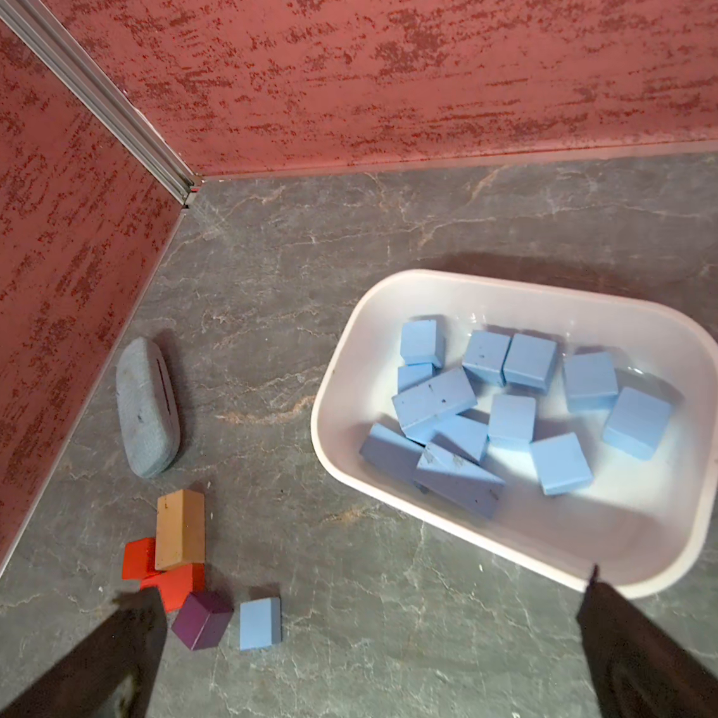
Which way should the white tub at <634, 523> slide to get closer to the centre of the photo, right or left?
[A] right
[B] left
[B]
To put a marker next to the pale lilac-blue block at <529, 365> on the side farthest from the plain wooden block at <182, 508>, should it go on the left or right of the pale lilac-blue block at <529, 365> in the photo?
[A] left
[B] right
[B]
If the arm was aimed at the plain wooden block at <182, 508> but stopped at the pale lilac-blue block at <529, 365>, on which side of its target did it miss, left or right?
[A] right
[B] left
[A]
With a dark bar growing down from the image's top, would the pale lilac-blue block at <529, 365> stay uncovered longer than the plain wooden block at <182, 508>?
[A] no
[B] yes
[A]
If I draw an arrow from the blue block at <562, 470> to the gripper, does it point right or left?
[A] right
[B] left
[B]
